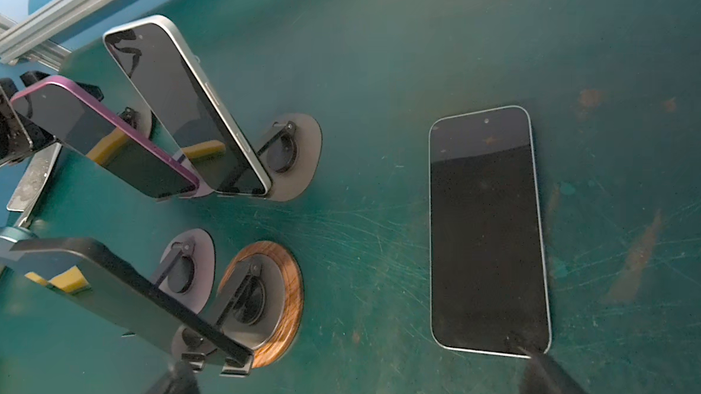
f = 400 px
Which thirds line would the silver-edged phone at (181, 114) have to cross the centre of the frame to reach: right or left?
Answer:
Right.
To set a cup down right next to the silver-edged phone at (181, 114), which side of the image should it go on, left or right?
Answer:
Left.
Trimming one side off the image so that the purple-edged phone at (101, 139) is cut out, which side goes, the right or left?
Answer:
Left.
